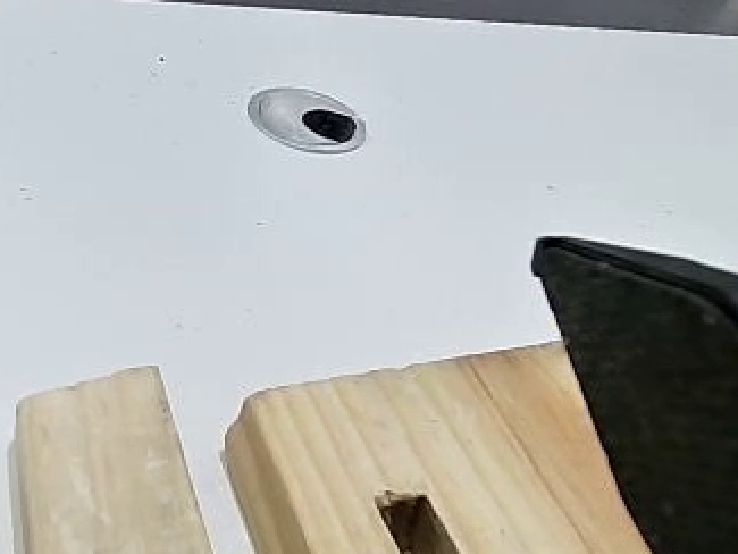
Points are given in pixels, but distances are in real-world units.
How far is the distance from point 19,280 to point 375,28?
336mm

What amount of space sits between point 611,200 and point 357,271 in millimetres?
166

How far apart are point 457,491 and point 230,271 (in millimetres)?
117

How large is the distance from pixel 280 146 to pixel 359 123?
5.5cm

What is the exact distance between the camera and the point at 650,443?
0.08m

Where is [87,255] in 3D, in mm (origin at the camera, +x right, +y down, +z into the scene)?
(-98, -7, 227)

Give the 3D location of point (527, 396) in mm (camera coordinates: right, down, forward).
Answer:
(41, 32, 196)

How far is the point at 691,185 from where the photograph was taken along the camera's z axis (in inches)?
16.24

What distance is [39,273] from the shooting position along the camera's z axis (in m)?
0.21

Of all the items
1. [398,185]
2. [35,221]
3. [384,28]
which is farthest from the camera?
[384,28]

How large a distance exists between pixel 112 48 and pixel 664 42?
481 mm

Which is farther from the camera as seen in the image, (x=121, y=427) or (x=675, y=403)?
(x=121, y=427)

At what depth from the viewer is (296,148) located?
32.3cm

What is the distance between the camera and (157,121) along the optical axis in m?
0.31

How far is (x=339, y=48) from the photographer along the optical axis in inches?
16.81

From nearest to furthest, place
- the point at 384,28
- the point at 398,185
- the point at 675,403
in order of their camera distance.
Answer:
the point at 675,403
the point at 398,185
the point at 384,28

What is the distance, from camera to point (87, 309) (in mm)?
209

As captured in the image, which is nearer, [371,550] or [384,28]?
[371,550]

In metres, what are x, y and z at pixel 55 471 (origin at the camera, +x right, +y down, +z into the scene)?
(-0.068, 0.042, 0.142)

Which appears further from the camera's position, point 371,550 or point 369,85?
point 369,85

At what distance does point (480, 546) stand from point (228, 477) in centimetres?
6.3

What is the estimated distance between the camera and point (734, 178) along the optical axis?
17.11 inches

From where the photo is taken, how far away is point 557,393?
20.0 centimetres
